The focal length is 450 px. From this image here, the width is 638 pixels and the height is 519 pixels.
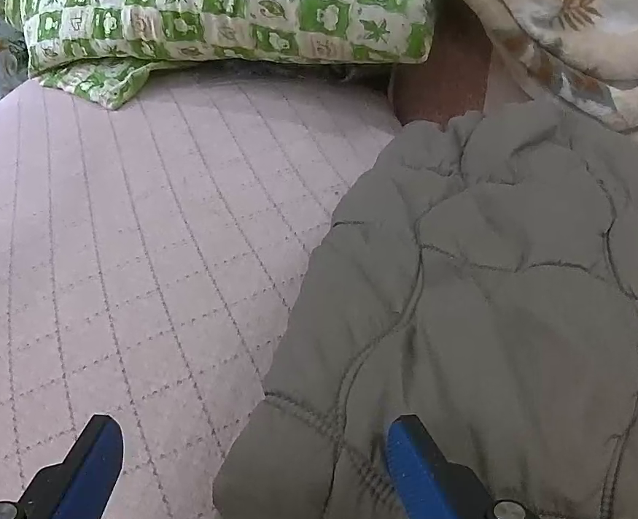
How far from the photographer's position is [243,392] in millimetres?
225

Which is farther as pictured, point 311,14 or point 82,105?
point 82,105

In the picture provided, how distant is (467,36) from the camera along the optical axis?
0.42m

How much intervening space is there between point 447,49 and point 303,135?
0.19 metres

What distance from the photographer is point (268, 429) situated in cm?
13.9

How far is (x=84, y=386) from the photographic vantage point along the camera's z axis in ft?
0.70

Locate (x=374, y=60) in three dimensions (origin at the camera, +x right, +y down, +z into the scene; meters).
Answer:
(0.057, -0.191, 0.399)

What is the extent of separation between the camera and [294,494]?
0.410ft

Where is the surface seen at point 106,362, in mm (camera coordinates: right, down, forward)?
(-119, 57, 227)

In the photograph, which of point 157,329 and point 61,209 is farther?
point 61,209

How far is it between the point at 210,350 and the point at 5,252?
19.3cm

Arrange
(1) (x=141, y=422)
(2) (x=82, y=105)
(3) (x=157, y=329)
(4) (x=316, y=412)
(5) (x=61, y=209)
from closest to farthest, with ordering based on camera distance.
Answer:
(4) (x=316, y=412), (1) (x=141, y=422), (3) (x=157, y=329), (5) (x=61, y=209), (2) (x=82, y=105)

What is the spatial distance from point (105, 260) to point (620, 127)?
0.50 m

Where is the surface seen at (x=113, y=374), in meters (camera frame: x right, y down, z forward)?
(-0.112, 0.063, 0.222)

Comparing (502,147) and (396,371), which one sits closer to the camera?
(396,371)

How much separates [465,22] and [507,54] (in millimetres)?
56

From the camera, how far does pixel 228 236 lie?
1.025 ft

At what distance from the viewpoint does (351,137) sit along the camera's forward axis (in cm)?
43.2

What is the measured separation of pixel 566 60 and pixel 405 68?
18.7cm

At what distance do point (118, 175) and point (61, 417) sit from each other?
9.00 inches

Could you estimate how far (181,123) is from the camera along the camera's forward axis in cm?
41.6

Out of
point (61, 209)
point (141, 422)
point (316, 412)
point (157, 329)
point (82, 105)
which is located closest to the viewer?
point (316, 412)

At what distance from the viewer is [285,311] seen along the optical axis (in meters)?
0.27
